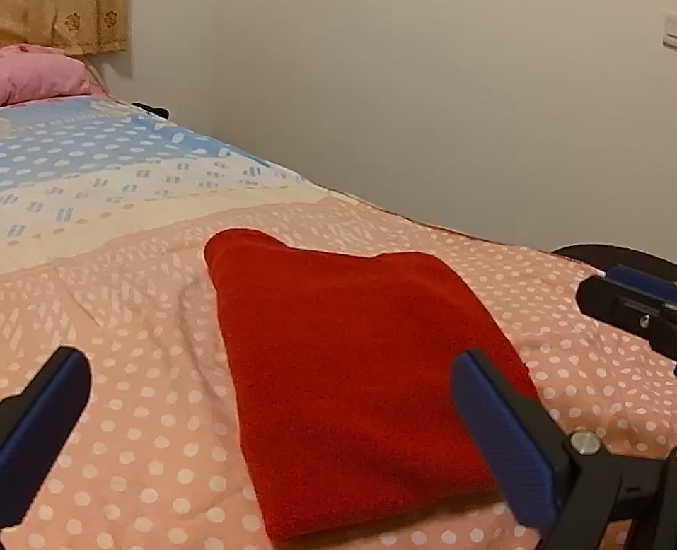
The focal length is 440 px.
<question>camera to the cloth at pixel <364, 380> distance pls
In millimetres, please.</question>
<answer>Its depth is about 253mm.</answer>
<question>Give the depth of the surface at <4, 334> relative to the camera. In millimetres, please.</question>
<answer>Around 282mm.</answer>
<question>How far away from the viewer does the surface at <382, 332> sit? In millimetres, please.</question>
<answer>Depth: 292mm.</answer>
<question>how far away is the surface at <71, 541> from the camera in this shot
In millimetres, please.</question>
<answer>I'd say 166mm.</answer>
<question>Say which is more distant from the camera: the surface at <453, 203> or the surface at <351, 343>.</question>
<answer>The surface at <453, 203> is deeper.</answer>
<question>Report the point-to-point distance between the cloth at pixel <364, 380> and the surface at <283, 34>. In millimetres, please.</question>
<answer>Roughly 1738mm in a straight line.</answer>
